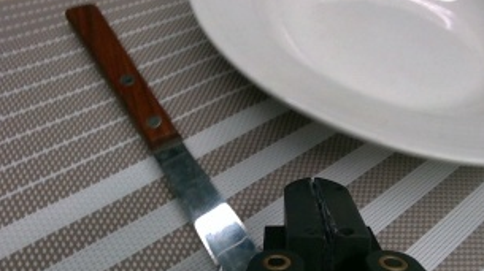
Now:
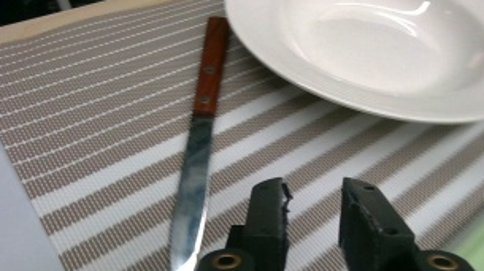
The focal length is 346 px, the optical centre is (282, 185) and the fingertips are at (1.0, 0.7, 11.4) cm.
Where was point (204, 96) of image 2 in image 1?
[152, 117]
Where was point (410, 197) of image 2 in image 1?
[452, 266]
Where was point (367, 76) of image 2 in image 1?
[384, 84]
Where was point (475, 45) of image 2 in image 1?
out of view
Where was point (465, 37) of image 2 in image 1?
out of view
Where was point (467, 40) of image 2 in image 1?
out of view
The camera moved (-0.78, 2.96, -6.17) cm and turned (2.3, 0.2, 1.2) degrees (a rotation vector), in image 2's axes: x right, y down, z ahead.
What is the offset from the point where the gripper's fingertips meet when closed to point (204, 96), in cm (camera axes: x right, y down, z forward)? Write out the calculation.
In image 1: (152, 117)
Lens distortion: small
Without the rotation = (152, 117) rotated by (-2.3, -0.2, -1.2) degrees = (150, 134)
Parallax in x = 150 − 204 = -54 px
Pixels from centre = 150 − 282 = -132 px
Depth = (focal length × move right − pixels from centre × move ahead) / parallax = (346 × (-0.78) − (-132) × (-6.17)) / (-54) = (-269.88 − 814.44) / (-54) = -1084.32 / (-54) = 20.1 cm
Right of the camera = (x − centre x) × depth / focal length = (204 − 282) × 20.1 / 346 = -4.5 cm
Down from the camera = (y − centre y) × depth / focal length = (96 − 185) × 20.1 / 346 = -5.2 cm
Offset = (right, down, depth) − fingertips = (-4.5, -5.2, 20.1) − (1.0, 0.7, 11.4) = (-5.5, -5.9, 8.7) cm
If I closed now, would that point be between the fingertips? no
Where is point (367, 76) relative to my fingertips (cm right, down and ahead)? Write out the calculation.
In image 1: (384, 84)
Lens distortion: small
Without the rotation = (384, 84) rotated by (-2.3, -0.2, -1.2) degrees = (380, 97)
Parallax in y = 97 − 76 = 21 px
Pixels from centre = 97 − 185 = -88 px
Depth = (focal length × move down − pixels from centre × move ahead) / parallax = (346 × 2.96 − (-88) × (-6.17)) / 21 = (1024.16 − 542.96) / 21 = 481.2 / 21 = 22.9 cm
Right of the camera = (x − centre x) × depth / focal length = (367 − 282) × 22.9 / 346 = 5.6 cm
Down from the camera = (y − centre y) × depth / focal length = (76 − 185) × 22.9 / 346 = -7.2 cm
Offset = (right, down, depth) − fingertips = (5.6, -7.2, 22.9) − (1.0, 0.7, 11.4) = (4.6, -7.9, 11.5) cm
If I closed now, would that point be between the fingertips? no
